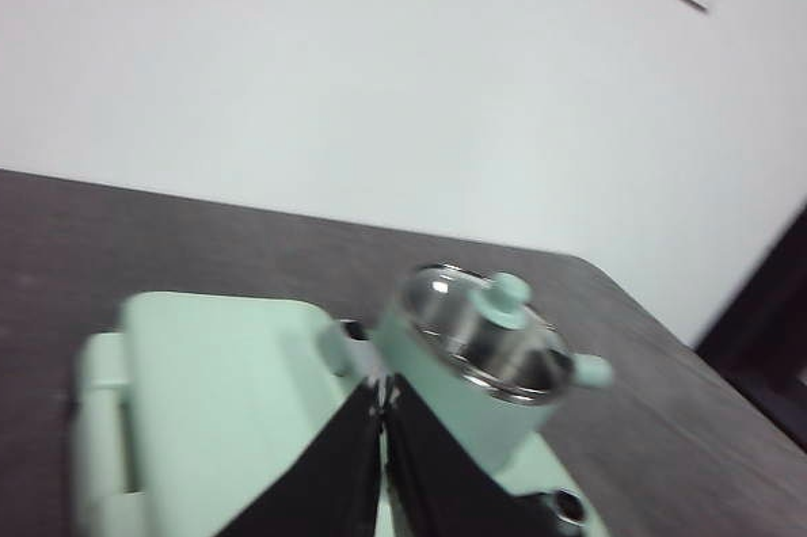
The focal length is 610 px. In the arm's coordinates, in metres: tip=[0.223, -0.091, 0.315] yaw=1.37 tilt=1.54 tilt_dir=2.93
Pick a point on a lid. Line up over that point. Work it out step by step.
Lid: at (474, 320)
Going straight down, the gripper lands: below the picture
Offset right in the picture ≈ 0.122 m
Offset up in the picture ≈ 0.316 m
Picture right, in the arm's axes = (cos(yaw), sin(yaw)) = (cos(1.37), sin(1.37)) = (0.199, 0.980)
Picture up, in the arm's axes = (-sin(yaw), cos(yaw)) = (-0.980, 0.199)
Move = offset right · picture right + offset up · picture up = 0.122 · (0.199, 0.980) + 0.316 · (-0.980, 0.199) = (-0.285, 0.182) m
New position = tip + move = (0.223, -0.091) + (-0.285, 0.182) = (-0.062, 0.091) m
Distance to move = √((-0.285)² + 0.182²) = 0.338 m
Lined up already (within 0.02 m)? 0.338 ≥ 0.02, so no
